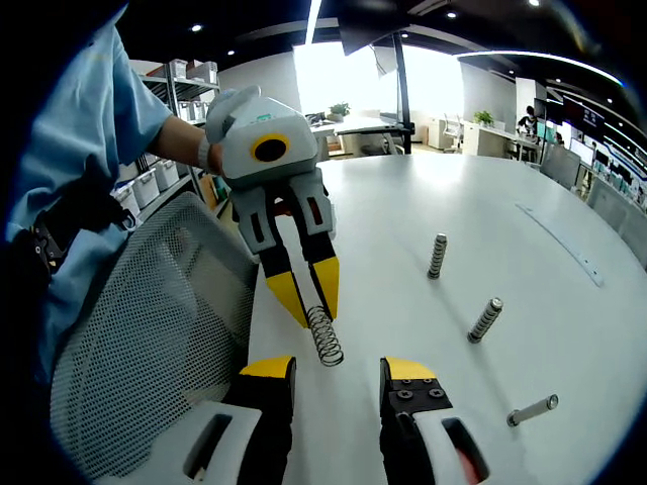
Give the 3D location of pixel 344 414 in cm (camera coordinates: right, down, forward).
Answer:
(1.0, 13.1, 14.4)

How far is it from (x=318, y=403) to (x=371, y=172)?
1.865 feet

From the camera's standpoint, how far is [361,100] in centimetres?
347.6

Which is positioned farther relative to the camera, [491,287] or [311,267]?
[491,287]

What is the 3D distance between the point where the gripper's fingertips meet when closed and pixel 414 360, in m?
0.093

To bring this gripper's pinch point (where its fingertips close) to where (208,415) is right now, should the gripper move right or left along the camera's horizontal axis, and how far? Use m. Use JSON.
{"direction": "left", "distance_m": 0.045}

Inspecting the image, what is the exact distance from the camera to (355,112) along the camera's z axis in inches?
143.96

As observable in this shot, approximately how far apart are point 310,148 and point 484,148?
12.930 feet

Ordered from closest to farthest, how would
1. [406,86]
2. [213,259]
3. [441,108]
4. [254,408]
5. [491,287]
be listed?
[254,408] → [491,287] → [213,259] → [406,86] → [441,108]

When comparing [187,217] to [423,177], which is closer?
[187,217]

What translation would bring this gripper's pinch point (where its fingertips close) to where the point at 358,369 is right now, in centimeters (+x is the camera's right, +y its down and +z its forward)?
(2.0, 4.0, 5.1)

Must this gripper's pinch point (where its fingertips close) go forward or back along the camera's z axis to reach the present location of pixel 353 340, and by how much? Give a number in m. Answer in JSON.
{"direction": "forward", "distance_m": 0.075}

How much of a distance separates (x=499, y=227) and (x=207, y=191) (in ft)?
9.439

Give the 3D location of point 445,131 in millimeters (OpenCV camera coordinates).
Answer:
(2266, -2529, 3339)

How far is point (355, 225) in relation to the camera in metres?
0.358

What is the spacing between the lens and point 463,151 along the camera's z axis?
302.6 cm

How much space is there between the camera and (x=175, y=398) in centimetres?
13.2

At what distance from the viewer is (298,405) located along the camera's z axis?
6.04 inches

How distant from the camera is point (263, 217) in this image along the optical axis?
0.543ft

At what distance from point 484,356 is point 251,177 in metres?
0.269

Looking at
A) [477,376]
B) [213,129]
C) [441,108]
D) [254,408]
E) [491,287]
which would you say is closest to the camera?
[254,408]

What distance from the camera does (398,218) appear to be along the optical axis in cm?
36.0

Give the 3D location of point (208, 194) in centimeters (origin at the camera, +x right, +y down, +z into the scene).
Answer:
(-159.1, -81.4, 235.4)

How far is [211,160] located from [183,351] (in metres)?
0.212

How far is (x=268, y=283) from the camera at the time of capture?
157 mm

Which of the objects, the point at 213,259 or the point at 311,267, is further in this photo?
the point at 213,259

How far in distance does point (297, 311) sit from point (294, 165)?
0.114 metres
